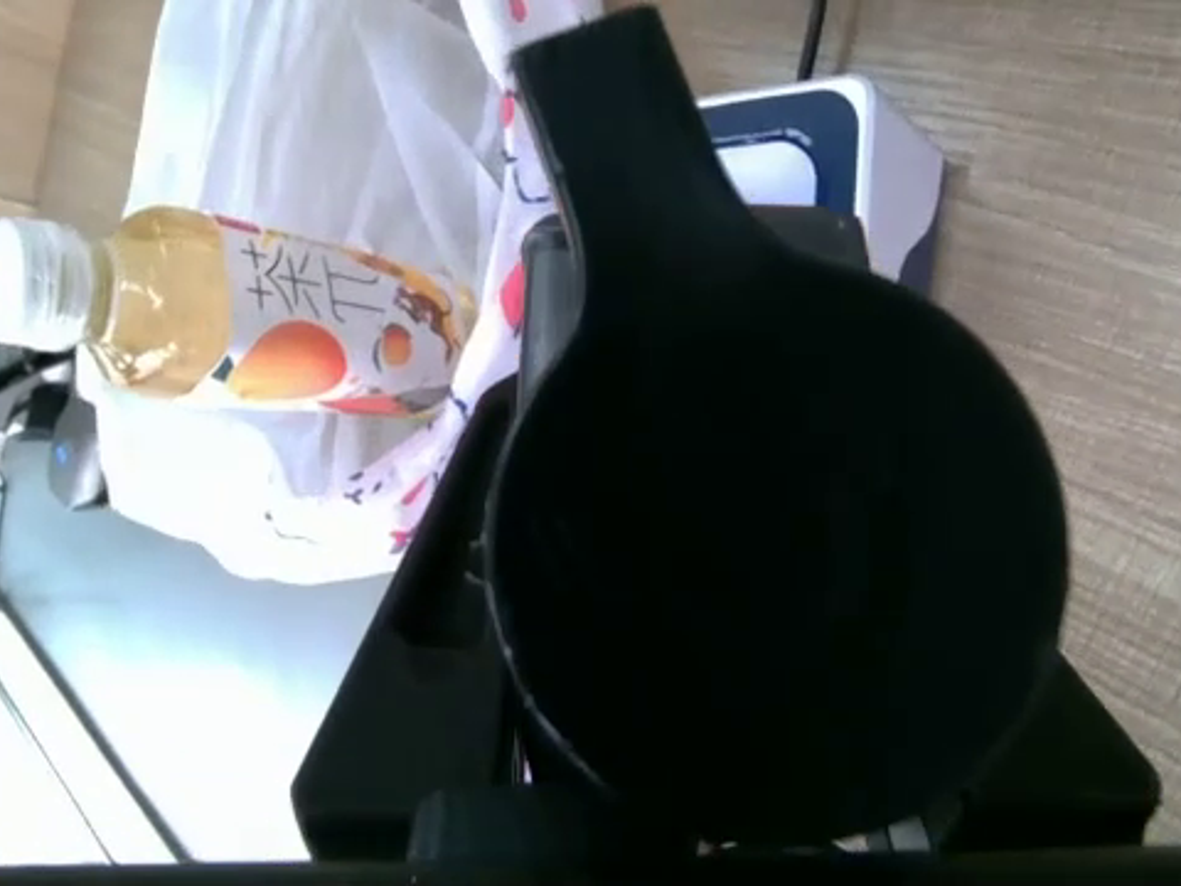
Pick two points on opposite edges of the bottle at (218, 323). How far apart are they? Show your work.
True size ~ 6.5 cm
Edge pixels: (201, 401), (241, 221)
Apparent size = sqrt((241 - 201)**2 + (401 - 221)**2) = 184 px
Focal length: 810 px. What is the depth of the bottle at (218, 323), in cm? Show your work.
Distance = focal length * true size / apparent size = 810 * 6.5 / 184 = 28.6 cm
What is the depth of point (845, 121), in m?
0.20
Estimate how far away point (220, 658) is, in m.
1.76
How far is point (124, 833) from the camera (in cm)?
200.0
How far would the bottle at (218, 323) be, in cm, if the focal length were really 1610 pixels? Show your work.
Distance = focal length * true size / apparent size = 1610 * 6.5 / 184 = 56.9 cm
